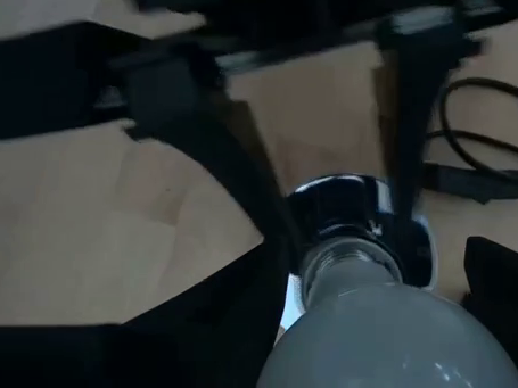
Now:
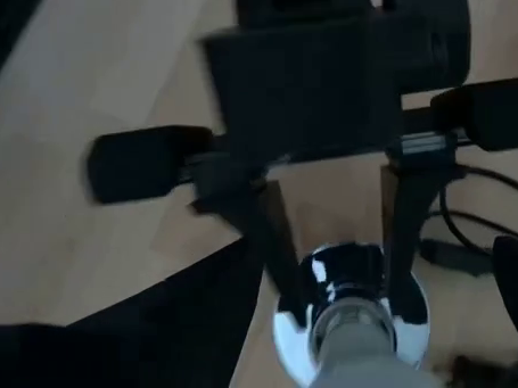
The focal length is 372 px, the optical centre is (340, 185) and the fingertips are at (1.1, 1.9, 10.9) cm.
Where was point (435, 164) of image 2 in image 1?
[439, 43]
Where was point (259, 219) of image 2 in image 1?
[224, 139]
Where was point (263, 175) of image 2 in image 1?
[221, 86]
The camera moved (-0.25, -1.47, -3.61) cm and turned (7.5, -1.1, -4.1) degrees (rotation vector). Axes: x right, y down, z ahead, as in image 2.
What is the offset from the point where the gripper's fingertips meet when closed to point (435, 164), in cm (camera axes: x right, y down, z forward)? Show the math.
In image 1: (439, 43)
Lens distortion: small
Without the rotation = (439, 43) rotated by (-7.5, 1.1, 4.1) degrees = (451, 103)
Shift in y = 103 - 164 = -61 px
Pixels from centre = 103 - 185 = -82 px
Depth = (focal length · move down - pixels from centre · move ahead) / shift = (372 · (-1.47) - (-82) · (-3.61)) / (-61) = (-546.84 - 296.02) / (-61) = -842.86 / (-61) = 13.8 cm
Right of the camera = (x - centre x) · depth / focal length = (435 - 340) · 13.8 / 372 = 3.5 cm
Down from the camera = (y - centre y) · depth / focal length = (164 - 185) · 13.8 / 372 = -0.8 cm
From the fingertips = (right, down, depth) - fingertips = (3.5, -0.8, 13.8) - (1.1, 1.9, 10.9) = (2.4, -2.7, 2.9) cm
Is that point where the fingertips would close? no
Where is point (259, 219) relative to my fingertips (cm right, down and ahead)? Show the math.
In image 1: (224, 139)
Lens distortion: small
Without the rotation = (224, 139) rotated by (-7.5, 1.1, 4.1) degrees = (235, 180)
Shift in y = 180 - 219 = -39 px
Pixels from centre = 180 - 185 = -5 px
Depth = (focal length · move down - pixels from centre · move ahead) / shift = (372 · (-1.47) - (-5) · (-3.61)) / (-39) = (-546.84 - 18.05) / (-39) = -564.89 / (-39) = 14.5 cm
Right of the camera = (x - centre x) · depth / focal length = (259 - 340) · 14.5 / 372 = -3.2 cm
Down from the camera = (y - centre y) · depth / focal length = (219 - 185) · 14.5 / 372 = 1.3 cm
From the fingertips = (right, down, depth) - fingertips = (-3.2, 1.3, 14.5) - (1.1, 1.9, 10.9) = (-4.3, -0.6, 3.6) cm
Is that point where the fingertips would close? no
